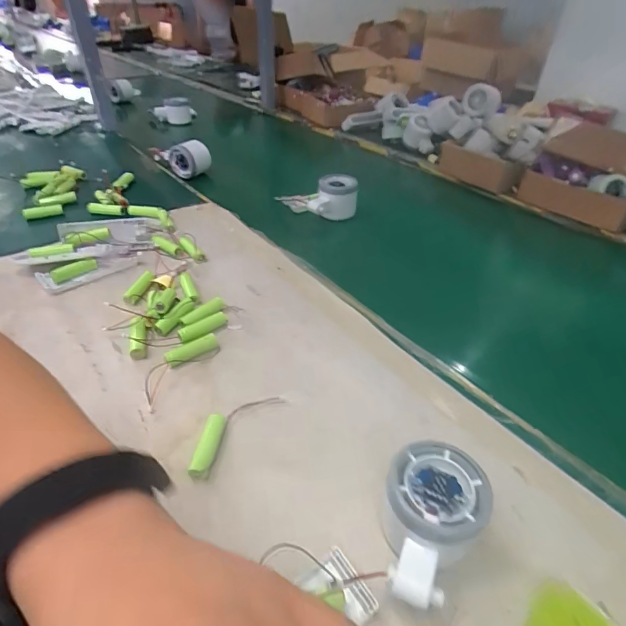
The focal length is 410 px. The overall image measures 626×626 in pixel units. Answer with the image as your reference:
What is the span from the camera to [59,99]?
112.4cm

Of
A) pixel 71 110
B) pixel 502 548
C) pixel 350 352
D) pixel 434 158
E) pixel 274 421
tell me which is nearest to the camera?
pixel 502 548

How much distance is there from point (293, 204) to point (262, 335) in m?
0.306

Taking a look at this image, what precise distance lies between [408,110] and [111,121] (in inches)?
28.63

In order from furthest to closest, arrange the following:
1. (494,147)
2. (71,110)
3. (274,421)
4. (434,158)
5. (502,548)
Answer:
(71,110) → (434,158) → (494,147) → (274,421) → (502,548)

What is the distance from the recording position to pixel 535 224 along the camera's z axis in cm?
68.7

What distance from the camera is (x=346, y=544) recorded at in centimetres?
26.3

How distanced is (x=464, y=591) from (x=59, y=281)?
49.1 cm

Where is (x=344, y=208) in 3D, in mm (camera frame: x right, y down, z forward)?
(48, -161, 635)

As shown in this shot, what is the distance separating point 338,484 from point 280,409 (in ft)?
0.265

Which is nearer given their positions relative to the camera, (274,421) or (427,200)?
(274,421)

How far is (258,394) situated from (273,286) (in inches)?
6.49

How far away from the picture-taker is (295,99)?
3.499ft

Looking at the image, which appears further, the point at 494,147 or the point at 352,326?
the point at 494,147

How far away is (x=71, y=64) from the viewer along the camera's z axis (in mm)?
1797

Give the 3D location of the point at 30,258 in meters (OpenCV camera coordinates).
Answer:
(-0.334, -0.065, 0.485)

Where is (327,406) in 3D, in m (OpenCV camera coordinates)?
(0.012, 0.078, 0.343)

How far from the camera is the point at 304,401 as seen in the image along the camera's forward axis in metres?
0.349

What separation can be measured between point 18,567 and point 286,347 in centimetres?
27.9

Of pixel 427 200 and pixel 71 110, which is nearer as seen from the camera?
pixel 427 200

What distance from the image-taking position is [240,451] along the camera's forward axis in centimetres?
30.8

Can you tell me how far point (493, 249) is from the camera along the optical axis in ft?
2.374

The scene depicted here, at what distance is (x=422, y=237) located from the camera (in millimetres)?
799
